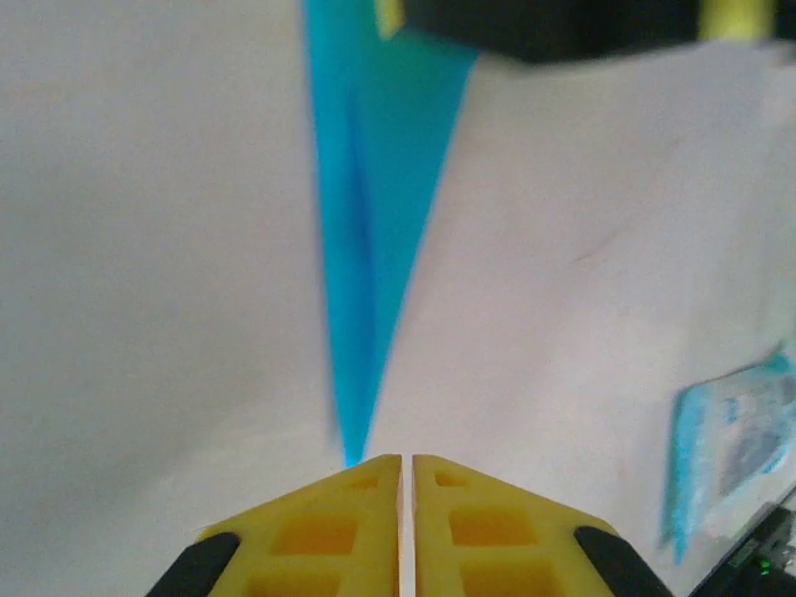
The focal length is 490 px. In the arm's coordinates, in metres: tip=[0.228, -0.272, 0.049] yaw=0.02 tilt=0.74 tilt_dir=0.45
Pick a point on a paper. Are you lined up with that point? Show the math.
Paper: at (373, 187)
Going straight down, the gripper lands at: (314, 421)
Offset right in the picture ≈ 0.019 m
Offset up in the picture ≈ 0.058 m
Picture right, in the arm's axes = (cos(yaw), sin(yaw)) = (cos(0.02), sin(0.02)) = (1.000, 0.020)
Picture up, in the arm's axes = (-sin(yaw), cos(yaw)) = (-0.020, 1.000)
Move = offset right * picture right + offset up * picture up = 0.019 * (1.000, 0.020) + 0.058 * (-0.020, 1.000) = (0.018, 0.058) m
New position = tip + move = (0.228, -0.272) + (0.018, 0.058) = (0.246, -0.214) m
Distance to move = sqrt(0.018^2 + 0.058^2) = 0.061 m
Lined up (within 0.02 m)? 0.061 >= 0.02, so no
